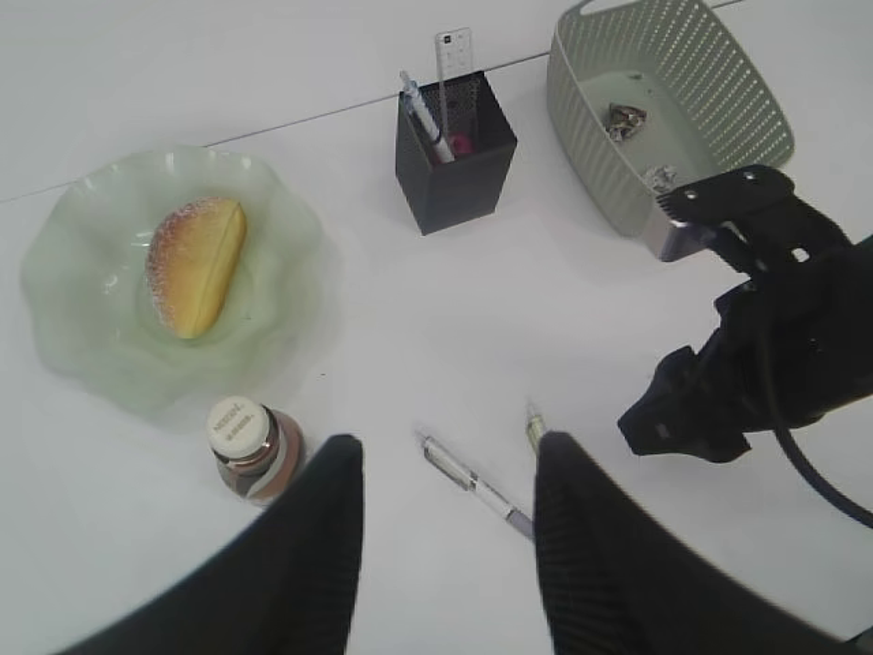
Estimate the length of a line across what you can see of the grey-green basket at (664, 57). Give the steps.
Real size ≈ 17.3 cm
Edge pixels: (576, 169), (744, 52)
Size in pixels = √((744 - 576)² + (169 - 52)²) = 205 px
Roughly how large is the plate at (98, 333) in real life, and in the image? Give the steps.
Real size ≈ 19.7 cm
Edge pixels: (146, 152), (202, 389)
Size in pixels = √((202 - 146)² + (389 - 152)²) = 244 px
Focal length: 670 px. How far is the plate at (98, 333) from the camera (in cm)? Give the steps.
Depth = focal length × real size / size in pixels = 670 × 19.7 / 244 = 54.1 cm
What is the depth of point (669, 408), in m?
0.389
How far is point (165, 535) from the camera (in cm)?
48.7
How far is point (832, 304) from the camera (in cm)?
29.8
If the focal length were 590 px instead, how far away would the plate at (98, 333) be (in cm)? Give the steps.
Depth = focal length × real size / size in pixels = 590 × 19.7 / 244 = 47.6 cm
